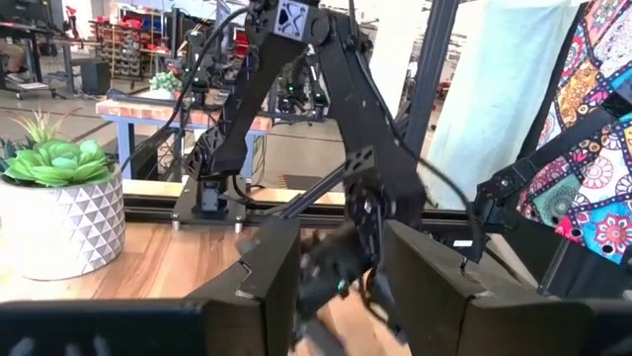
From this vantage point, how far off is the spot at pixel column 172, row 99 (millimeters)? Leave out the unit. 1620
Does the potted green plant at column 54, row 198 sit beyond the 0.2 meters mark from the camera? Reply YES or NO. YES.
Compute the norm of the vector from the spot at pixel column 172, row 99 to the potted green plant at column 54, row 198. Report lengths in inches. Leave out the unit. 54.7
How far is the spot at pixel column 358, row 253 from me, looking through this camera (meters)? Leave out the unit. 0.305
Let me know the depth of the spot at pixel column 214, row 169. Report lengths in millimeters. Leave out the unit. 553
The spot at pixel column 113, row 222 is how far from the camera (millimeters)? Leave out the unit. 439
